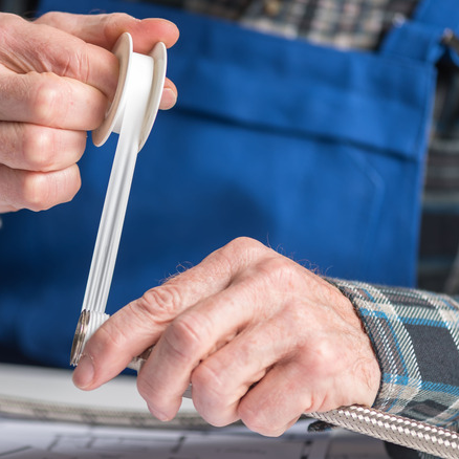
> The white plumber's tape roll near <134, 90>: more than 0.2m from the lens or not?
yes
> Is pixel <413, 354> more than 1m from where the picture was taken?
no
> distance camera pixel <431, 325>
In metres, please. Digits only.
0.557
> Give me the range from the camera to pixel <127, 105>. In metres, please. Digits only.
0.513
> So how far away from us is pixel <97, 339> in this picture in metres? Digits only.
0.490
